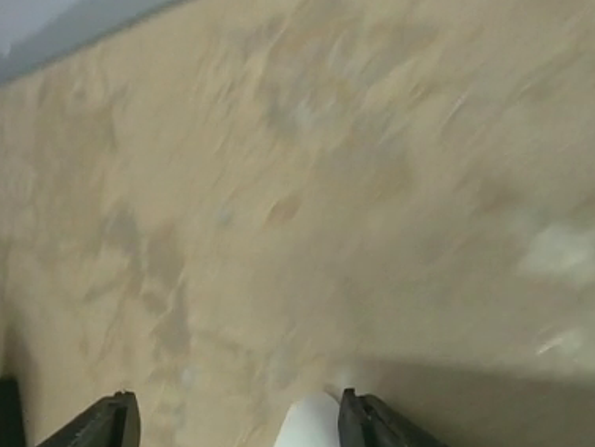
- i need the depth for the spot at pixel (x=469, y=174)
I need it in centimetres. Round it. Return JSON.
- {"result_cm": 14}
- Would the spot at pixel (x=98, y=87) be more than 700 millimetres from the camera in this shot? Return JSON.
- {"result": false}
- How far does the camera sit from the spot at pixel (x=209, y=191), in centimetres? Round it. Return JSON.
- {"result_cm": 21}
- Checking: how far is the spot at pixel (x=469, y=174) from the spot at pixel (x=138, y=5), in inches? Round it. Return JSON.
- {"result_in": 8}
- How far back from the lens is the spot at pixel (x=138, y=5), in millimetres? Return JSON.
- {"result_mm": 290}
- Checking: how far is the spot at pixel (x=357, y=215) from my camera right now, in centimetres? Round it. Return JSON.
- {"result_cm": 16}
